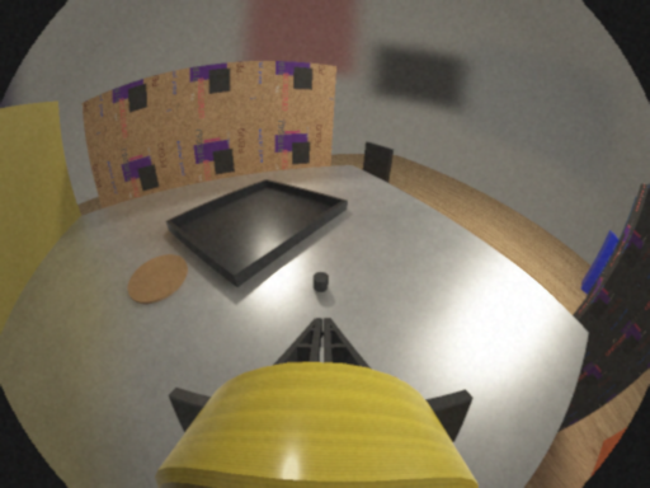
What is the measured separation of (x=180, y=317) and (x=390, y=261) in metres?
0.278

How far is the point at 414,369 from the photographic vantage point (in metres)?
0.167

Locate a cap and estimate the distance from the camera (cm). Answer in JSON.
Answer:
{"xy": [320, 281], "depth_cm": 23.9}

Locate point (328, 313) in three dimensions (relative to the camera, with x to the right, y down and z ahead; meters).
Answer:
(0.003, 0.072, 0.223)

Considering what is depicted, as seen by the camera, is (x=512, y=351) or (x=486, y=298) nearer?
(x=512, y=351)

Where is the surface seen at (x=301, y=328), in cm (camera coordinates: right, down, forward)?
(-2.3, 8.3, 20.5)

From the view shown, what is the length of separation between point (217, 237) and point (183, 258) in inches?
2.68

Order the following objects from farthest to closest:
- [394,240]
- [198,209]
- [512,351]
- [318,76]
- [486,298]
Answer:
[318,76], [198,209], [394,240], [486,298], [512,351]

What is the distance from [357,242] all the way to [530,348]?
296 millimetres

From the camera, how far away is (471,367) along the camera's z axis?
0.160 meters

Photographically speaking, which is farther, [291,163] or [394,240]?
[291,163]

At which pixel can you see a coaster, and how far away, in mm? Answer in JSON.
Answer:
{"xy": [158, 278], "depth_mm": 234}

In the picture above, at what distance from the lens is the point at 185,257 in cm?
28.3

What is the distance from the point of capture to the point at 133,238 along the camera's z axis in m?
0.315

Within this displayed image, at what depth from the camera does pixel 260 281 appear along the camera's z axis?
0.840 ft

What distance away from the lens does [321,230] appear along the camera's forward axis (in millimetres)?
362

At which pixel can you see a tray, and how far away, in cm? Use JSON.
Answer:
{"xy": [253, 226], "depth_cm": 35.7}

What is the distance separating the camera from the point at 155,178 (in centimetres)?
64.2

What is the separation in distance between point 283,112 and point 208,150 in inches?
12.59

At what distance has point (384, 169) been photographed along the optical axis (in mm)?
2237
